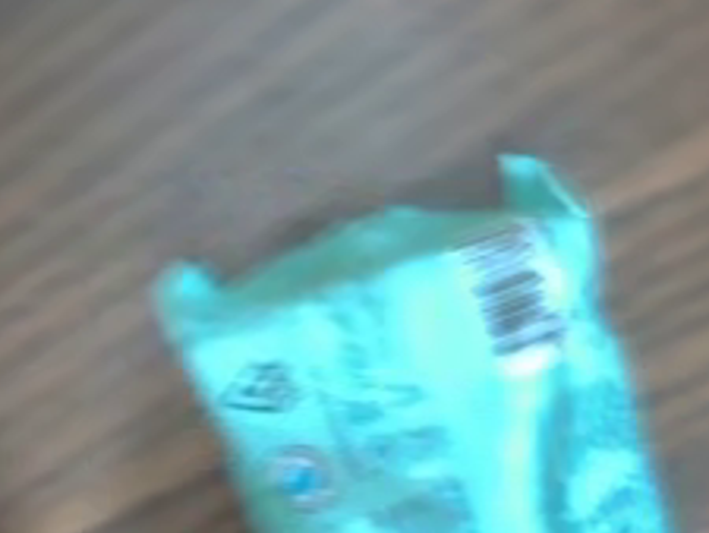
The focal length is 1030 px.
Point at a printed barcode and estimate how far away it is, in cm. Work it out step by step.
Pixel: (505, 263)
Endpoints: (496, 231), (538, 346)
Size in the image = √((538 - 496)² + (346 - 231)²) = 122 px
Actual size ≈ 2.2 cm
Depth = focal length · actual size / size in the image = 1030 · 2.2 / 122 = 18.6 cm
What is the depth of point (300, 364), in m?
0.183
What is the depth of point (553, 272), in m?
0.184
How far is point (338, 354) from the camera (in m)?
0.183
